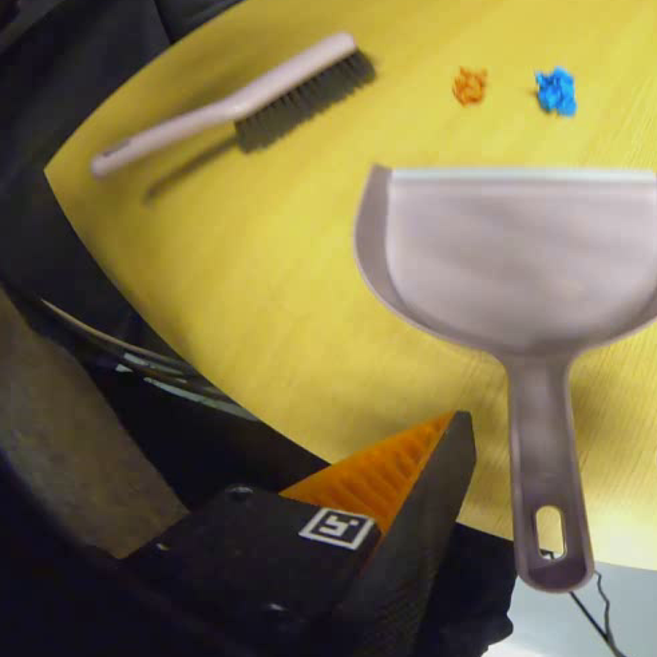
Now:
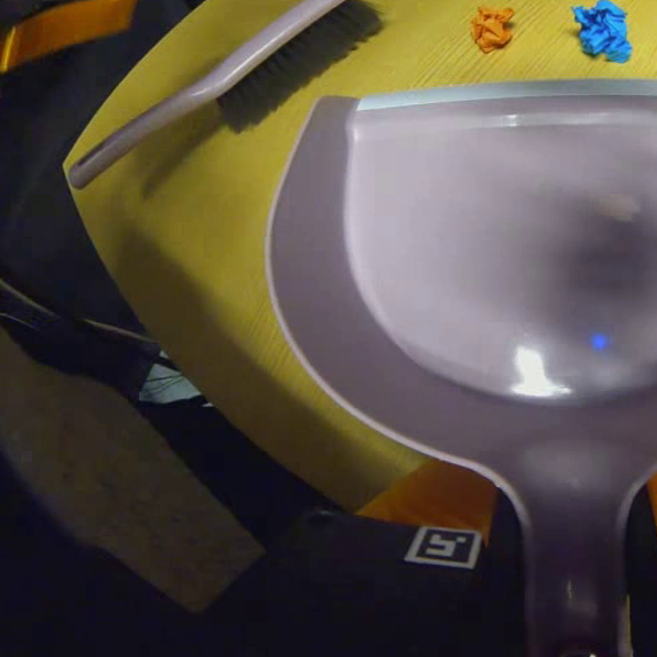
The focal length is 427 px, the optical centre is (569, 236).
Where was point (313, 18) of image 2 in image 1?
[327, 63]
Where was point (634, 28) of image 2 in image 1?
[581, 90]
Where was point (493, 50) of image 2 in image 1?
[470, 103]
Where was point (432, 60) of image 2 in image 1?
[421, 110]
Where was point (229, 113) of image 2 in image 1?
[244, 135]
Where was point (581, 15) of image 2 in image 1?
[540, 78]
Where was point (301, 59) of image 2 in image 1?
[311, 96]
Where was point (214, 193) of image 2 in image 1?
[225, 203]
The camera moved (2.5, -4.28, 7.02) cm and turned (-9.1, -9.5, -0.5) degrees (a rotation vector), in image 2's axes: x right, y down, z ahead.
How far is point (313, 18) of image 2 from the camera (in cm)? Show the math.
Match in image 1: (327, 63)
Lens distortion: too large to triangulate
Depth by eye ≈ 22.2 cm
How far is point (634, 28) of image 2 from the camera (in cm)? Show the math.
Match in image 1: (581, 90)
Lens distortion: too large to triangulate
Depth by eye ≈ 27.5 cm
